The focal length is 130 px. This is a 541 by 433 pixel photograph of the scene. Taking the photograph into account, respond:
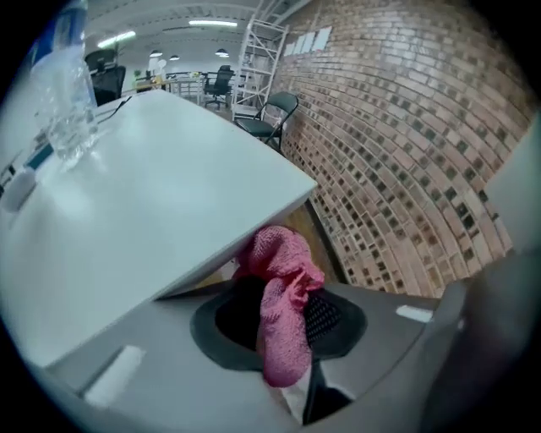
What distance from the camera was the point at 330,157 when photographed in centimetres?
90.0

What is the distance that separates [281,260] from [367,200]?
80.5cm

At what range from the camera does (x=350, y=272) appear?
30.15 inches

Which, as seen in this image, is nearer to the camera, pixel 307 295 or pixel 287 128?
pixel 307 295

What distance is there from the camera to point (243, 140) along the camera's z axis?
0.117 meters

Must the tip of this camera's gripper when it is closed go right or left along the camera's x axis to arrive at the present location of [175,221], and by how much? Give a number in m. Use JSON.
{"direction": "left", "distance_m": 0.056}

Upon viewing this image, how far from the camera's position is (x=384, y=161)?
539 mm

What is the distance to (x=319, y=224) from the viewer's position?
106.0cm

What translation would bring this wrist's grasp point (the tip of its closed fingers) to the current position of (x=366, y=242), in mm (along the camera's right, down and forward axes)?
(558, 129, 561)

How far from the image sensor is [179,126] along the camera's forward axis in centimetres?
10.9

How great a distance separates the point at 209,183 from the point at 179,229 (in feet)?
0.154

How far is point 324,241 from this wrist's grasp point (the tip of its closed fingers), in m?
1.003

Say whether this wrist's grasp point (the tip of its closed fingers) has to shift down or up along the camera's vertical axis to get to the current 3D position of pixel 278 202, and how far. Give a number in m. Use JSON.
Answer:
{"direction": "up", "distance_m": 0.061}

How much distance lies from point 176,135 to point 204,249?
0.377 feet

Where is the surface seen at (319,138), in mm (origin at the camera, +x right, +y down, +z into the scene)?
(400, -638, 979)

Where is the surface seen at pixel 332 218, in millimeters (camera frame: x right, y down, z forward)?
(451, 47, 927)

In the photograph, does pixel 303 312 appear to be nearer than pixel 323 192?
Yes

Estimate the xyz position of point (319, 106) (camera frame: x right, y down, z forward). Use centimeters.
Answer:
(40.6, -94.0, 91.6)

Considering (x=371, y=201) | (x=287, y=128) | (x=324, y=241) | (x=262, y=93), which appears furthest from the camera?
(x=262, y=93)

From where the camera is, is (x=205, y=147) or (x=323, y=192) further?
(x=323, y=192)

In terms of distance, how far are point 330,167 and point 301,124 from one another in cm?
65.7

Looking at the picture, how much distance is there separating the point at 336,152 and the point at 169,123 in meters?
0.997

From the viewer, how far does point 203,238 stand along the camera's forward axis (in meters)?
0.068

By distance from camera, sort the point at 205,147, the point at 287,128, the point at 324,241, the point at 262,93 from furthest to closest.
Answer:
the point at 262,93 > the point at 287,128 > the point at 324,241 > the point at 205,147

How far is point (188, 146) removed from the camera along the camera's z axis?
9.0 cm

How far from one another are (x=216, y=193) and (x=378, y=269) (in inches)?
34.91

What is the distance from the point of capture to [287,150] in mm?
1484
